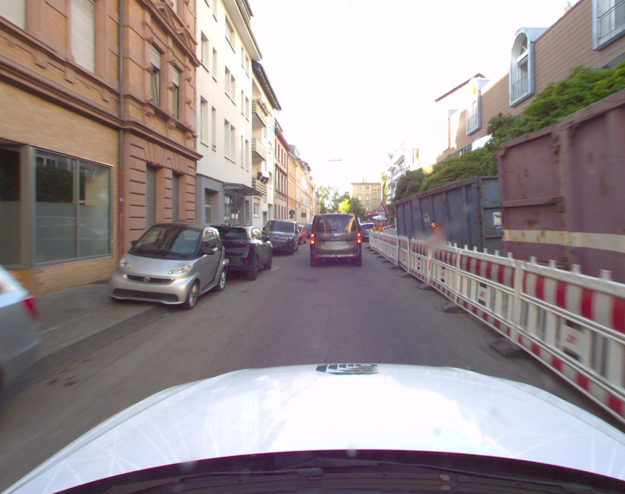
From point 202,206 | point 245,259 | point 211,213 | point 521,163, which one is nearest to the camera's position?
point 521,163

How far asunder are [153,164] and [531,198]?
10.9m

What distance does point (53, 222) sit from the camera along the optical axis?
827cm

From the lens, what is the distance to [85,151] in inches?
361

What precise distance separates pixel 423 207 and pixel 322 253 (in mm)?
4051

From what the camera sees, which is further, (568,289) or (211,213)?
(211,213)

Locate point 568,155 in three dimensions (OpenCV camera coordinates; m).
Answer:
(2.72, -0.96, 3.72)

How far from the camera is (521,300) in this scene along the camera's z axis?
14.0 feet

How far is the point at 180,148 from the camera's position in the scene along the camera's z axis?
1338 cm

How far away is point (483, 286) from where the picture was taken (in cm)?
547

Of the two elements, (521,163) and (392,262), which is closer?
(521,163)

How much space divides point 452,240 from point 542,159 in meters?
4.06

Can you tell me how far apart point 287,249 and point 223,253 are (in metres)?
10.3

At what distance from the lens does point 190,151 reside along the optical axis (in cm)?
1418

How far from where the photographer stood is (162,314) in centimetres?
691

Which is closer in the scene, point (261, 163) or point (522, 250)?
point (522, 250)

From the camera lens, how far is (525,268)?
13.7 feet

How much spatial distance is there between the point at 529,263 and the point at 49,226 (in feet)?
29.1

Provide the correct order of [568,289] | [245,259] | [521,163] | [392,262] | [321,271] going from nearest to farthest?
[568,289] < [521,163] < [245,259] < [321,271] < [392,262]

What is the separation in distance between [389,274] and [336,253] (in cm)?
226

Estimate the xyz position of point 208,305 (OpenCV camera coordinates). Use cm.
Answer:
(-198, 110, 754)

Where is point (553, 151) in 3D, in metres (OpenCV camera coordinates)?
(2.71, -1.05, 3.94)

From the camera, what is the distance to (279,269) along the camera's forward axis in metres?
13.0
